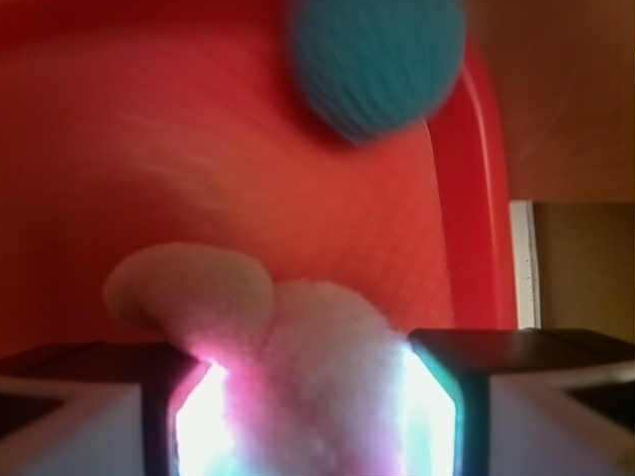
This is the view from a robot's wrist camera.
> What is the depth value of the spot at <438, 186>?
Approximately 137 millimeters
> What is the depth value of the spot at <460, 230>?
Approximately 138 millimeters
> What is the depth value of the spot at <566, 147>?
Approximately 122 millimeters
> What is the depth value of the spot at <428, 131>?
Approximately 132 millimeters
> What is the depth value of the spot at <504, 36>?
Approximately 122 millimeters
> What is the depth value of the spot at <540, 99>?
Approximately 124 millimeters
